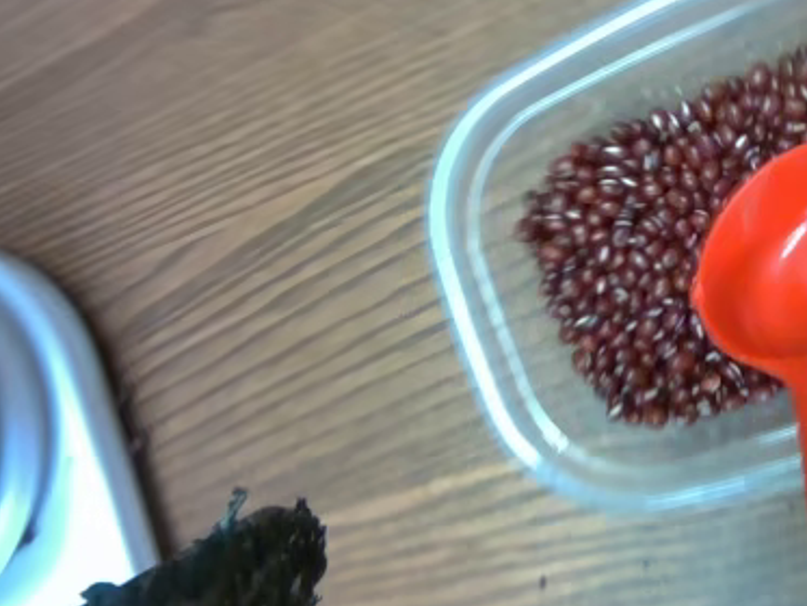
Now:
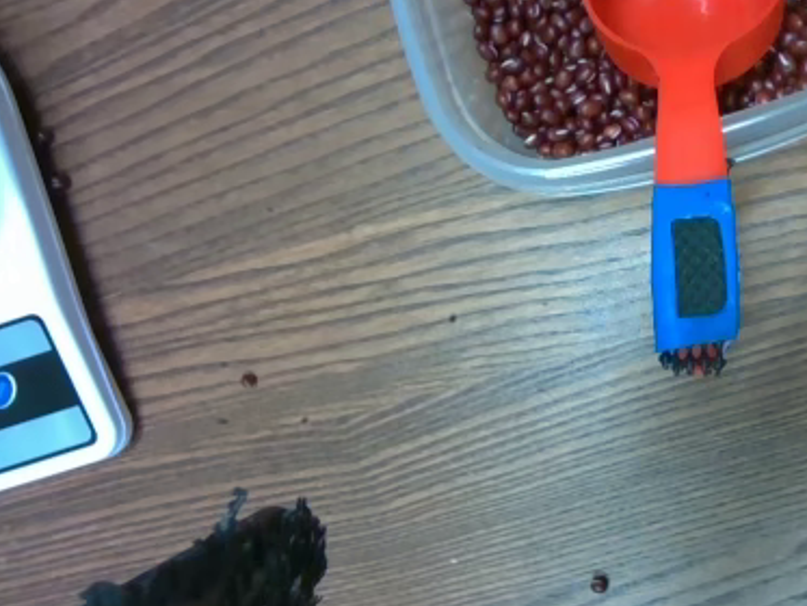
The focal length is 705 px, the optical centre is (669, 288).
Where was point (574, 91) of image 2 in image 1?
[661, 339]
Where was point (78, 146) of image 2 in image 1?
[158, 401]
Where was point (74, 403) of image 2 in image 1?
out of view
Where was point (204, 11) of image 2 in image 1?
[270, 255]
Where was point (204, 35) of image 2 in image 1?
[271, 280]
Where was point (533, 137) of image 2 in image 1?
[618, 407]
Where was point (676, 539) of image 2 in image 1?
out of view
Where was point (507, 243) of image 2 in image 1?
hidden
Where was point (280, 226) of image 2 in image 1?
[354, 480]
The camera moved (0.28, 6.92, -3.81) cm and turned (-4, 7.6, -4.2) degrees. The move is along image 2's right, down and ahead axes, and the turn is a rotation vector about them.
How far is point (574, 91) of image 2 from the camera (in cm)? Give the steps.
In image 1: (661, 339)
Lens distortion: small
With the camera's turn undone = (661, 339) rotated by (4, -7.6, 4.2) degrees = (565, 286)
Shift in y = 286 − 91 = 195 px
Pixels from centre = 286 − 288 = -2 px
Depth = (focal length × move down − pixels from centre × move ahead) / shift = (705 × 6.92 − (-2) × (-3.81)) / 195 = (4878.6 − 7.62) / 195 = 4870.98 / 195 = 25.0 cm
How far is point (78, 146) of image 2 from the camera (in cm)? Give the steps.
In image 1: (158, 401)
Lens distortion: small
With the camera's turn undone = (158, 401) rotated by (4, -7.6, 4.2) degrees = (-2, 316)
Shift in y = 316 − 146 = 170 px
Pixels from centre = 316 − 288 = 28 px
Depth = (focal length × move down − pixels from centre × move ahead) / shift = (705 × 6.92 − 28 × (-3.81)) / 170 = (4878.6 − (-106.68)) / 170 = 4985.28 / 170 = 29.3 cm
